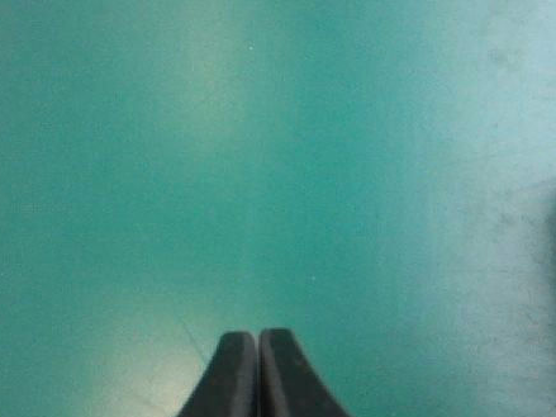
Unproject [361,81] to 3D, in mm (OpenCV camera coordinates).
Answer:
(42, -64, 319)

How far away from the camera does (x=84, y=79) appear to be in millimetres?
362

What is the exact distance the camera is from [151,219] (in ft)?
1.07

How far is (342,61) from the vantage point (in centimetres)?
32.4

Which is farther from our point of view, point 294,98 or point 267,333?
point 294,98

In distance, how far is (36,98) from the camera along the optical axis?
1.201 feet

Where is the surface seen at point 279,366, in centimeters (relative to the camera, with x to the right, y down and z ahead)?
(0.0, 2.5, 9.9)

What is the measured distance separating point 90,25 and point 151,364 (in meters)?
0.20

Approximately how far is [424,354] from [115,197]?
0.18 m

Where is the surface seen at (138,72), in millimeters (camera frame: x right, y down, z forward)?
(-79, -77, 354)

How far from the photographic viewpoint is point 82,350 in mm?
317

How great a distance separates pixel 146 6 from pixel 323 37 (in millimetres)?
110

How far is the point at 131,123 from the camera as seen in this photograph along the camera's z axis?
346 millimetres

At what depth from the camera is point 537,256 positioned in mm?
278

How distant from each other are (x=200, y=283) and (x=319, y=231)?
65 millimetres

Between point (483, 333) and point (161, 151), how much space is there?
0.18 m

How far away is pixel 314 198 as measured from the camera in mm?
308

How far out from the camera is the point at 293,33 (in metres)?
0.34

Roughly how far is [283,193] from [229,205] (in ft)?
0.09

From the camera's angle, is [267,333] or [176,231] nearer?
[267,333]

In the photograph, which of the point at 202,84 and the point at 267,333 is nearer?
the point at 267,333
